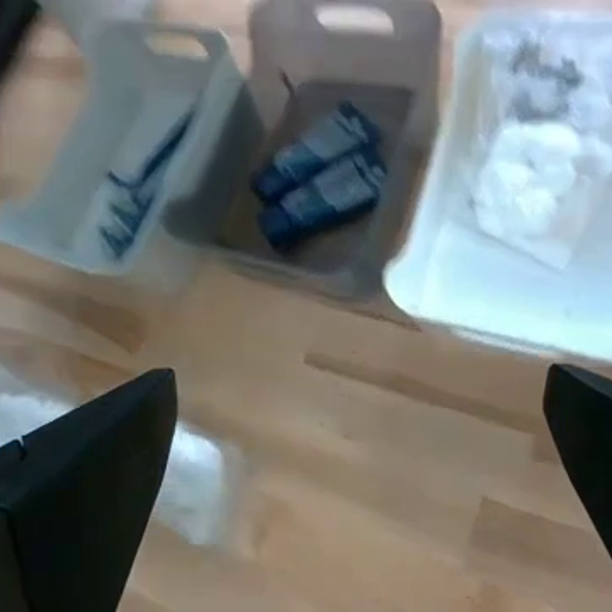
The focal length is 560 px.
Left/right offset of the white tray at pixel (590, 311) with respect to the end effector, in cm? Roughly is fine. 16 centimetres to the right.
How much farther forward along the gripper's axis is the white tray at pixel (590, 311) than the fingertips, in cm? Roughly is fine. Approx. 22 centimetres.
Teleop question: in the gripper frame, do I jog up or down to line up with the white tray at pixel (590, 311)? Down.
